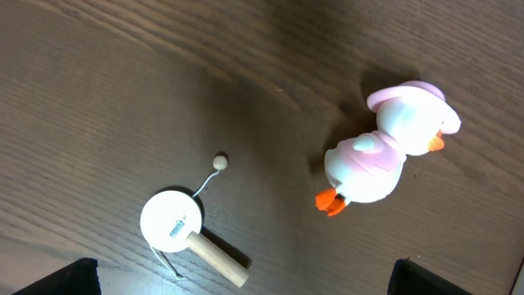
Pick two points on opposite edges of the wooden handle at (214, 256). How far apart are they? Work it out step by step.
Actual size ≈ 5.9 cm
Edges: (188, 235), (245, 281)
Apparent size = sqrt((245 - 188)^2 + (281 - 235)^2) = 73 px
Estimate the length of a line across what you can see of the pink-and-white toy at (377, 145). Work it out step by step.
Actual size ≈ 11.9 cm
Edges: (315, 199), (441, 91)
Apparent size = sqrt((441 - 315)^2 + (199 - 91)^2) = 166 px
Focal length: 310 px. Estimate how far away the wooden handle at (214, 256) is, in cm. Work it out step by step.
Depth = focal length * actual size / apparent size = 310 * 5.9 / 73 = 25.1 cm
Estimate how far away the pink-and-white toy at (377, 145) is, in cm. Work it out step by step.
Depth = focal length * actual size / apparent size = 310 * 11.9 / 166 = 22.2 cm
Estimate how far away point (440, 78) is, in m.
0.274
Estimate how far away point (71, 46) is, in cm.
25.6
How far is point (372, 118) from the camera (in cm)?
26.9
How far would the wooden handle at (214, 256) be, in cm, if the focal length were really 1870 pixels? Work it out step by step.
Depth = focal length * actual size / apparent size = 1870 * 5.9 / 73 = 151.1 cm
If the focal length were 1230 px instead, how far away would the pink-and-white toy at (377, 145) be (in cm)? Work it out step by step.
Depth = focal length * actual size / apparent size = 1230 * 11.9 / 166 = 88.2 cm
